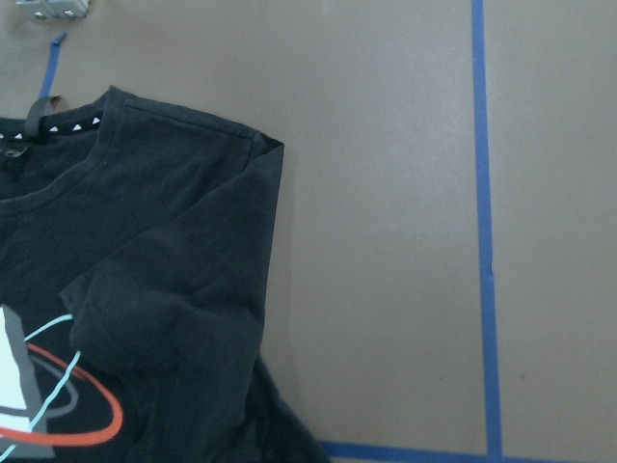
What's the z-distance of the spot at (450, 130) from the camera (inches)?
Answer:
14.4 inches, roughly.
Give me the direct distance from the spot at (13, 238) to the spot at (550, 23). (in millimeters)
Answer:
They're about 498 millimeters apart.
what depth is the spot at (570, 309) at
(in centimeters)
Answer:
Roughly 31.6 centimeters from the viewpoint.
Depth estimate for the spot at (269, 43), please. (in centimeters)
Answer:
41.4 centimeters, roughly.
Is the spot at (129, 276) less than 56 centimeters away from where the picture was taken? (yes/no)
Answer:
yes
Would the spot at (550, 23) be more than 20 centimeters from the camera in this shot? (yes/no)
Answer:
yes
